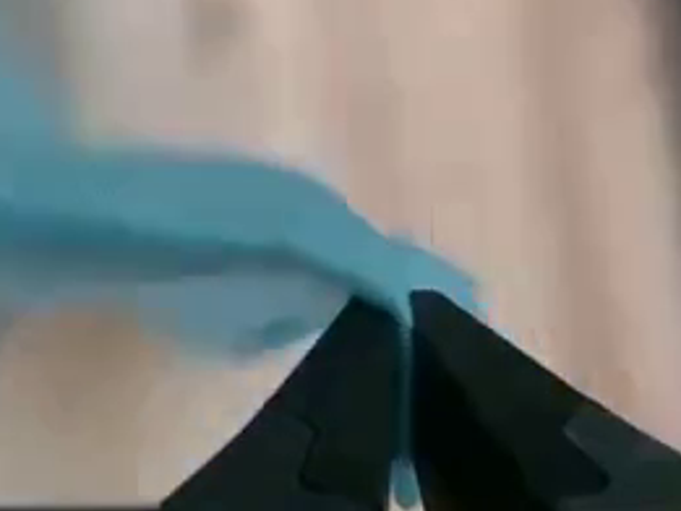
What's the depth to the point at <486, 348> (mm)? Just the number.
87
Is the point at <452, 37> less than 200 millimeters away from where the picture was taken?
no
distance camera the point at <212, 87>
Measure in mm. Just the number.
327
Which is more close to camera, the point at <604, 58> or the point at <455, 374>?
point at <455, 374>
